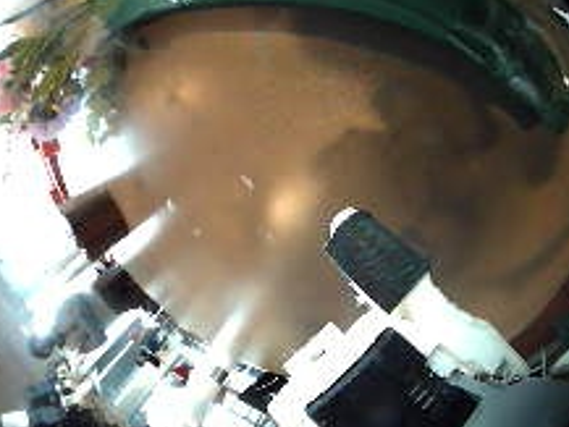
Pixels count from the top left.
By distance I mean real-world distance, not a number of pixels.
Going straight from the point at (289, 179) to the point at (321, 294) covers 4 inches.
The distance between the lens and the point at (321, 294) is 7 inches.
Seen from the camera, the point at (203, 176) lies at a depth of 6 inches.
